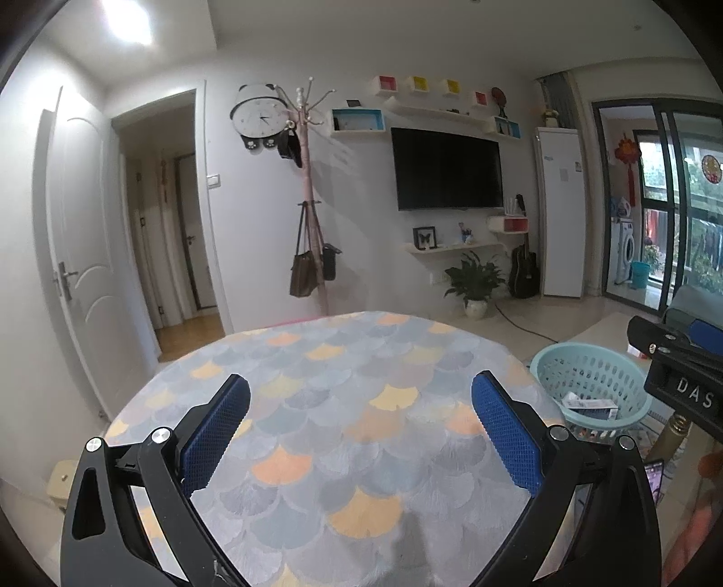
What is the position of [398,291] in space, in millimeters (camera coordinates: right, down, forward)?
(280, -63, 2108)

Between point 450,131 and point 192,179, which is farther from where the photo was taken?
point 192,179

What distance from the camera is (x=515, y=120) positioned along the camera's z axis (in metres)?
2.020

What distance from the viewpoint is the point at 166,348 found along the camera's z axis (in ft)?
7.191

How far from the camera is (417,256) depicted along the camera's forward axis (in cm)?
207.9

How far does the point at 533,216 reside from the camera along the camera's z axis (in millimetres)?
2366

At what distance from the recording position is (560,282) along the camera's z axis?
88.13 inches

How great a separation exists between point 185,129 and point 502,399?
11.378 ft

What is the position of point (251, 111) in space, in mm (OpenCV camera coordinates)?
(-713, -1221, 1403)

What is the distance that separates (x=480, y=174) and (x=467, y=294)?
3.314 ft

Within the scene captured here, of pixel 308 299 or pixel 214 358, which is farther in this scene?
pixel 308 299

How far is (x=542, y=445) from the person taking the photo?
5.7 centimetres

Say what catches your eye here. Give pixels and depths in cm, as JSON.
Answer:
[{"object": "round table", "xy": [316, 407], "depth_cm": 29.8}]

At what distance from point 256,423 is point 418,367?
0.211 metres

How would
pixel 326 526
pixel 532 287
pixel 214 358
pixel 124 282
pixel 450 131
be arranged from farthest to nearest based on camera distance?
pixel 532 287
pixel 450 131
pixel 124 282
pixel 214 358
pixel 326 526

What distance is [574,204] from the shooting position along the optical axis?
6.309 feet

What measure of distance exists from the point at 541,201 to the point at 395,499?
9.661 ft

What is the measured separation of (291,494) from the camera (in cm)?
18.7
